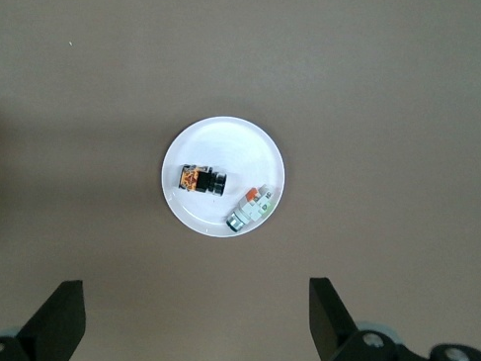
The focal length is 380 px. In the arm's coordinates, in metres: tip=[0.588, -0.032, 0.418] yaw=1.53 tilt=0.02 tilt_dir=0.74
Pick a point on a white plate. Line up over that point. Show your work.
White plate: pixel (229, 144)
Where the gripper would land: (208, 151)
Gap right in the image ≈ 0.033 m
Gap up in the image ≈ 0.009 m
Image right, in the arm's axes = (cos(yaw), sin(yaw)) = (cos(1.53), sin(1.53)) = (0.041, 0.999)
Image up, in the arm's axes = (-sin(yaw), cos(yaw)) = (-0.999, 0.041)
Move = gap right × image right + gap up × image up = 0.033 × (0.041, 0.999) + 0.009 × (-0.999, 0.041) = (-0.008, 0.033) m
Goal = tip + move = (0.588, -0.032) + (-0.008, 0.033) = (0.580, 0.001) m
Distance to move = √((-0.008)² + 0.033²) = 0.034 m
Already lined up (within 0.02 m)? 0.034 ≥ 0.02, so no
